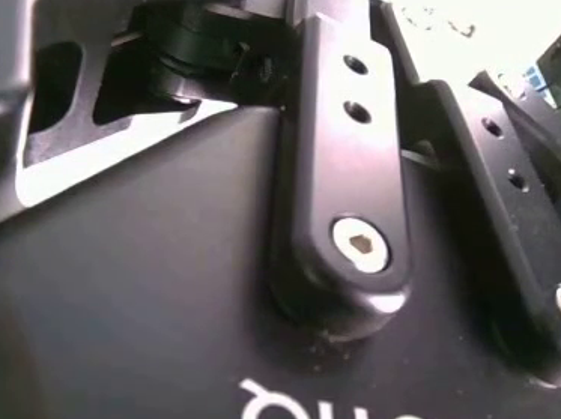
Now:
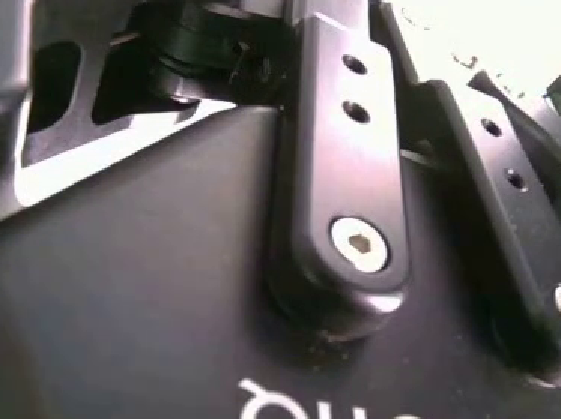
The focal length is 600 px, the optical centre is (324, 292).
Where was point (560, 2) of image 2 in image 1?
out of view
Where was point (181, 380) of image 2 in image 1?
moved
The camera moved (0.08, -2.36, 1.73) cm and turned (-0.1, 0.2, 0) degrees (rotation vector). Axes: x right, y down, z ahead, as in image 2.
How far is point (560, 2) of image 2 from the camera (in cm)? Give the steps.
Match in image 1: out of view, so can't triangulate
Depth by eye ≈ 24.7 cm
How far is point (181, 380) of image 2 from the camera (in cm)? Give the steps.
Match in image 1: it moved, so can't triangulate
Depth by eye ≈ 6.3 cm
